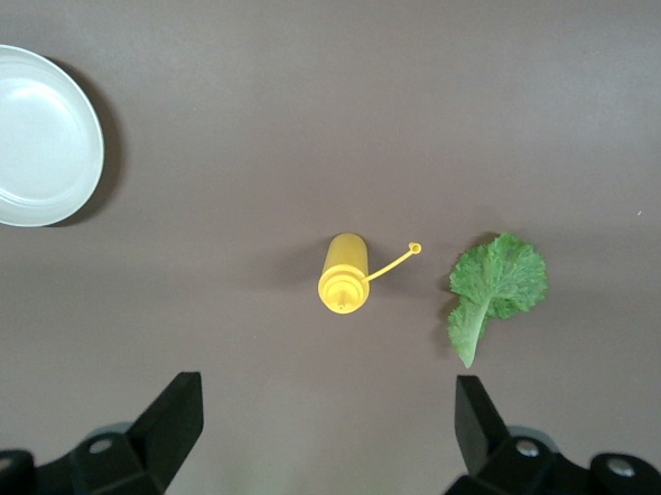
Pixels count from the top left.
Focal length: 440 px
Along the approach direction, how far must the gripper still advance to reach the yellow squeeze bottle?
Approximately 23.0 centimetres.

